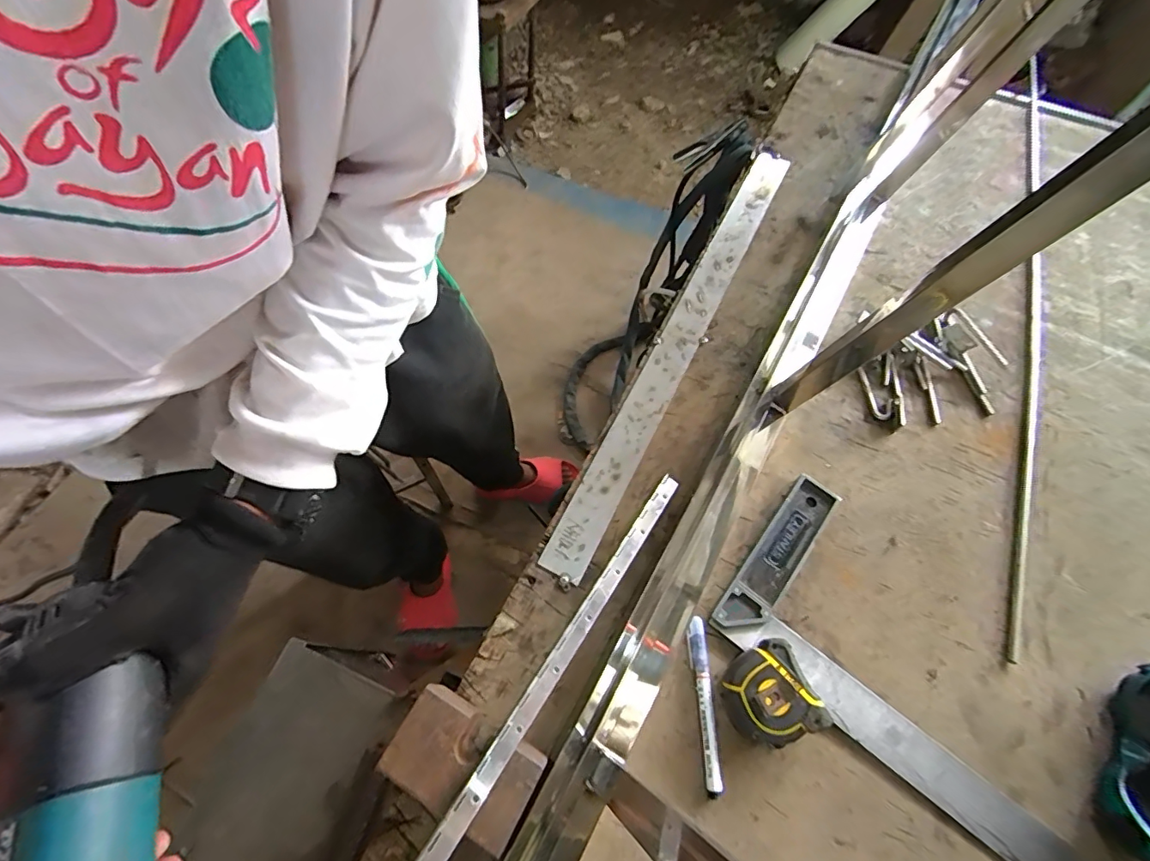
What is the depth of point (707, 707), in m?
0.44
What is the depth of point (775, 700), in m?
0.42
